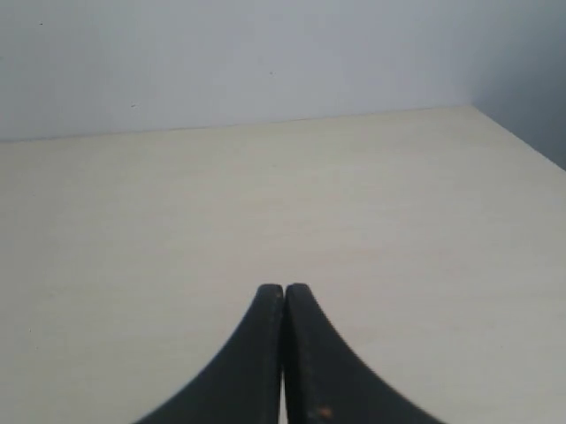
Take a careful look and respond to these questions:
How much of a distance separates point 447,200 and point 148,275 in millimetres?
319

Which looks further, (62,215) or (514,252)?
(62,215)

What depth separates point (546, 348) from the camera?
1.039 feet

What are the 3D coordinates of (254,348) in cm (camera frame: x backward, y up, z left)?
(-8.3, -2.9, 0.5)

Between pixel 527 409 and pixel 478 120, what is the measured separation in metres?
0.465

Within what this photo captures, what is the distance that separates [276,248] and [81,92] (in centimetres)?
40.0

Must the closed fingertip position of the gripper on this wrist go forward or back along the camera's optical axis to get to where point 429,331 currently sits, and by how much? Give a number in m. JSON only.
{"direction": "forward", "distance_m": 0.211}

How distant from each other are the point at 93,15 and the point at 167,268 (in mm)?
368

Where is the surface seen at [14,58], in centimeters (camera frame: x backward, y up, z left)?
(-59.0, 18.3, 35.8)

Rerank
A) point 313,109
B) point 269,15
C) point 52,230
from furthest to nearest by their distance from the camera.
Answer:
1. point 313,109
2. point 269,15
3. point 52,230

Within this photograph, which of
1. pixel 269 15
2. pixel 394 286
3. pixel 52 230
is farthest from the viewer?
pixel 269 15

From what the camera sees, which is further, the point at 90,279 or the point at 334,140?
the point at 334,140

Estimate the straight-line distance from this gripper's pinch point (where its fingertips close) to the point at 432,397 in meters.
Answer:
0.219

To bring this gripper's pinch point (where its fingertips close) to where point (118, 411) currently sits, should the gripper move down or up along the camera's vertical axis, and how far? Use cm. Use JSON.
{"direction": "down", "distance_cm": 10.9}

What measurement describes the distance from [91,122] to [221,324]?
1.450ft

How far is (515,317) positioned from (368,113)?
16.31 inches

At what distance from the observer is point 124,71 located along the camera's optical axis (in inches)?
24.19

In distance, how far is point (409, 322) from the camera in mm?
338

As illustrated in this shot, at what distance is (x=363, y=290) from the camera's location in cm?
36.7

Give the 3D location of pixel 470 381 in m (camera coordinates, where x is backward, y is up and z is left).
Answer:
(-0.296, -0.126, -0.127)

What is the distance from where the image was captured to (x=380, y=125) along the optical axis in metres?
0.644

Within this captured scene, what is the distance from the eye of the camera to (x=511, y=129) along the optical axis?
2.398 ft

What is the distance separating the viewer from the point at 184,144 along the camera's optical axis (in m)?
0.614

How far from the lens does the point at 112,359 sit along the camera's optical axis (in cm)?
32.0

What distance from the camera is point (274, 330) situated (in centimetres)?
9.1

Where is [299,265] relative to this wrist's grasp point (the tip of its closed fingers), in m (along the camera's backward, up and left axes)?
(-0.275, -0.032, -0.016)

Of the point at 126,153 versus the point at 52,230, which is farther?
the point at 126,153
